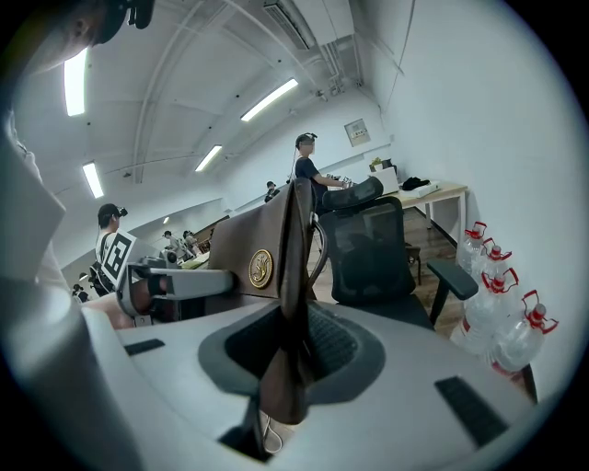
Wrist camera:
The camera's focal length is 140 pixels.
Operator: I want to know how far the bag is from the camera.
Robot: 0.4 feet.
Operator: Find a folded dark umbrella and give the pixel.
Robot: There isn't a folded dark umbrella in this view.
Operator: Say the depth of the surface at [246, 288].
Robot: Maybe 0.4 feet.
